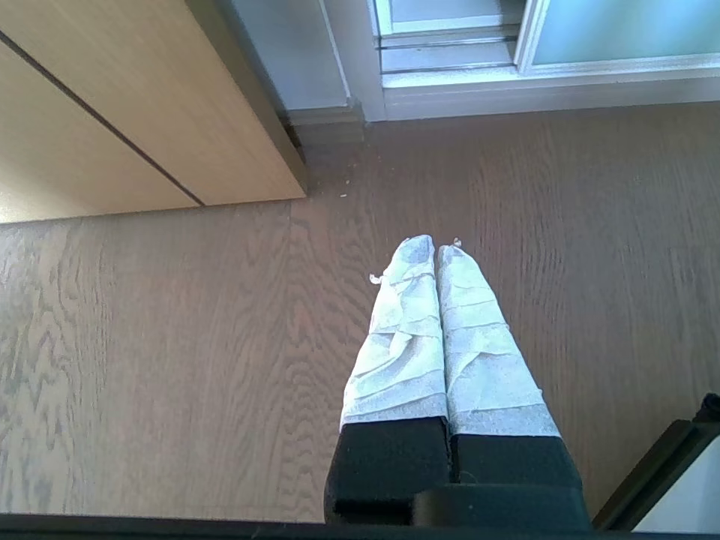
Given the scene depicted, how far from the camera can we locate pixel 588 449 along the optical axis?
61.8 cm

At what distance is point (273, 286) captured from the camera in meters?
0.73

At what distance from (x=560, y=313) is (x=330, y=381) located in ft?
1.10

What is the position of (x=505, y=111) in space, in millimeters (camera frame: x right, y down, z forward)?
(229, -248, 759)

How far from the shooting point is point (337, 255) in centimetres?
73.3

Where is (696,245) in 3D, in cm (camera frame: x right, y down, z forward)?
(47.6, -3.5, 66.9)

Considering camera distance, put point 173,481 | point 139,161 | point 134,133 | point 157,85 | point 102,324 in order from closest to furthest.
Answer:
point 157,85
point 134,133
point 139,161
point 173,481
point 102,324

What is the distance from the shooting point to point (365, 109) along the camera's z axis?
748mm

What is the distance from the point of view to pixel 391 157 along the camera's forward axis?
766 mm

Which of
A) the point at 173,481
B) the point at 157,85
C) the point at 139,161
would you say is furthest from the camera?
the point at 173,481

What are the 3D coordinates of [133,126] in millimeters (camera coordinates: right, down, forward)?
(-242, -155, 542)

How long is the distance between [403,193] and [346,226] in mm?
100

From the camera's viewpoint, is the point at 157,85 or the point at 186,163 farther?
the point at 186,163

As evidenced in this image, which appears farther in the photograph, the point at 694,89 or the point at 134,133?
the point at 694,89

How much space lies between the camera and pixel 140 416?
710 millimetres

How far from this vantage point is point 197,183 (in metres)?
0.68

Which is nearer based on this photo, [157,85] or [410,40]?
[157,85]

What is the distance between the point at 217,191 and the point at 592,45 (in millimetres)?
550

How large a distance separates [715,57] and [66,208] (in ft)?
3.13

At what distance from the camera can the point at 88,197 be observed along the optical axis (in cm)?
71.4

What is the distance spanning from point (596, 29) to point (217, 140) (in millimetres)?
492

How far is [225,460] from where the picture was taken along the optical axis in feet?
2.23

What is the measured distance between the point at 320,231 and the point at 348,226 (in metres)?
0.04
